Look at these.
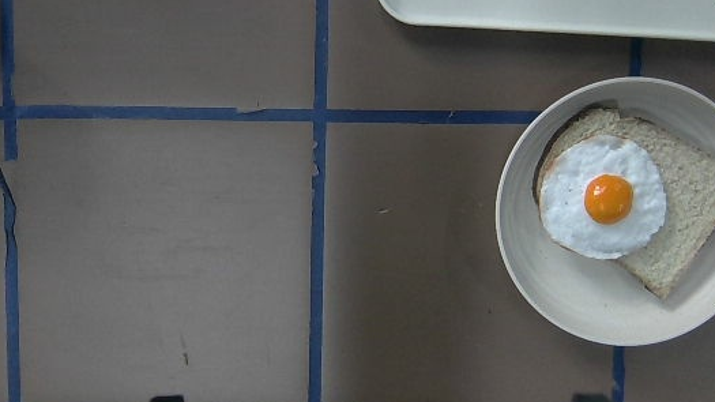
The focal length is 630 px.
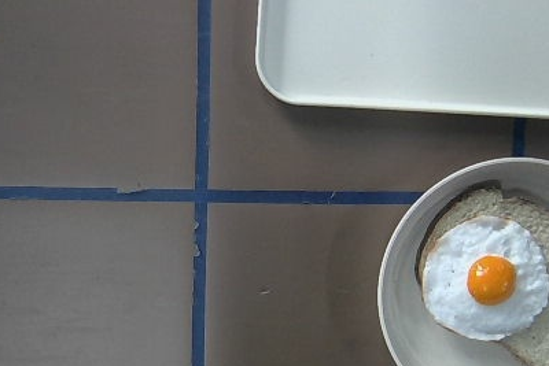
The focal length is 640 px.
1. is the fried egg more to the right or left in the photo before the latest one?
Right.
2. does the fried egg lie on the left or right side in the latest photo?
Right.
